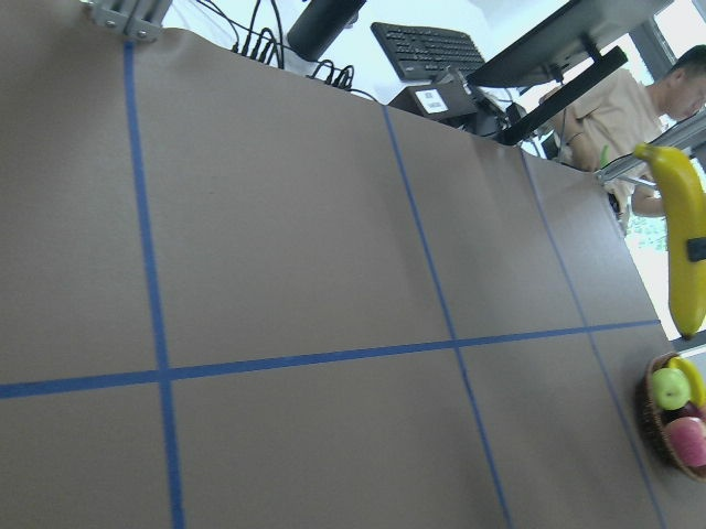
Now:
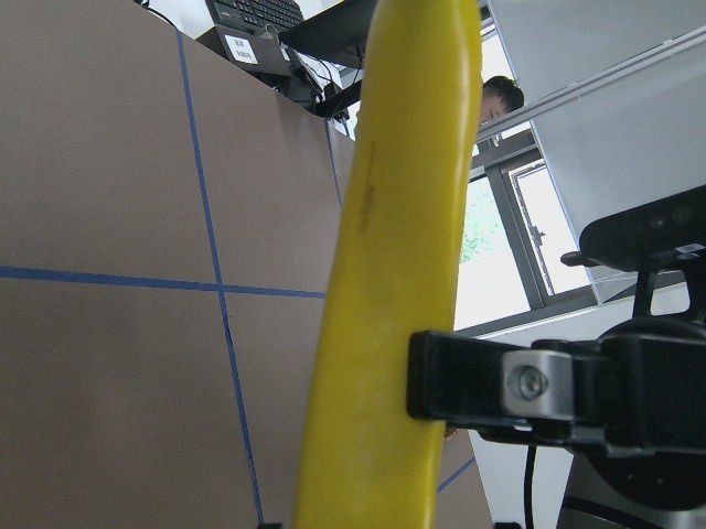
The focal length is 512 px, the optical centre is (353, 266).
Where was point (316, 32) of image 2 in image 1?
[502, 65]
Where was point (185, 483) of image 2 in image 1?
out of view
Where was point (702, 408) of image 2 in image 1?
out of view
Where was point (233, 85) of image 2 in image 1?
[432, 140]
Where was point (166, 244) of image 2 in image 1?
[403, 309]
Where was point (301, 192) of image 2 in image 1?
[510, 229]
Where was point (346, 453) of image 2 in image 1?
out of view
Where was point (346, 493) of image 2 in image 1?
out of view
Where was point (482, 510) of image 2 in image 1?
out of view
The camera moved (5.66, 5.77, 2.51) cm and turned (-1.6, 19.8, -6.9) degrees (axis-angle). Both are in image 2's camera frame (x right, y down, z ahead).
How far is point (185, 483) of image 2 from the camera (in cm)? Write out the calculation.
Same point in image 1: out of view, so can't triangulate
Depth ≈ 52.9 cm
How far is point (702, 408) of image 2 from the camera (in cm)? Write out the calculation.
Same point in image 1: out of view, so can't triangulate
Depth ≈ 13.7 cm
